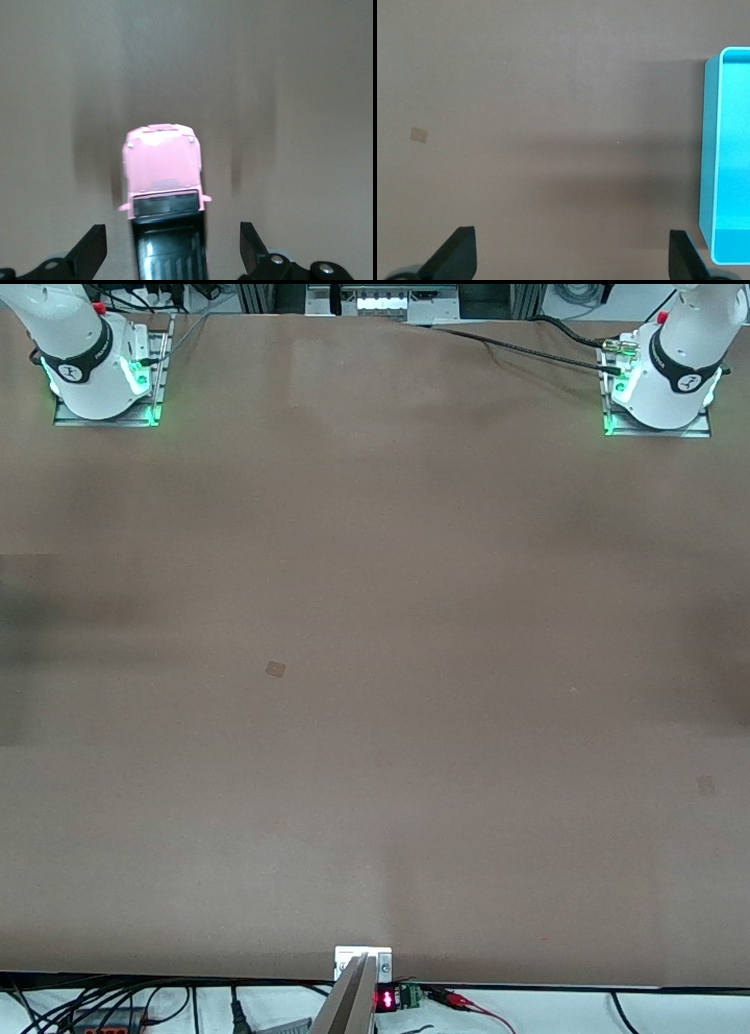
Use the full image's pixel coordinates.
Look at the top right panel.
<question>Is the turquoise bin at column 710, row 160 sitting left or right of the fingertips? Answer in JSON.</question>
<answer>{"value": "right"}</answer>
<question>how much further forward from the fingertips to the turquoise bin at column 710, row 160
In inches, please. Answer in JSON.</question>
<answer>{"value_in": 13.3}</answer>
